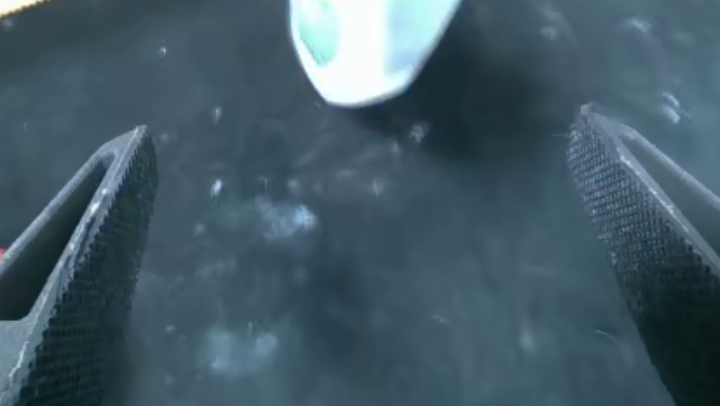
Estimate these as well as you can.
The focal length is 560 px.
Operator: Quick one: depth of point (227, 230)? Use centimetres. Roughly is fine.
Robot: Depth: 21 centimetres.
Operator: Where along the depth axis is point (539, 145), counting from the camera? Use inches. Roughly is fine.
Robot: It's 9 inches away.
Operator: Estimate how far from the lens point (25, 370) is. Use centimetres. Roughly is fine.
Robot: The depth is 7 centimetres.
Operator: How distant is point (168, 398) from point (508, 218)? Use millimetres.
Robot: Around 141 millimetres.
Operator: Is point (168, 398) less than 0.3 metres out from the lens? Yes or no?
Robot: yes
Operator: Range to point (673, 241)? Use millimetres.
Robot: 91 millimetres from the camera.
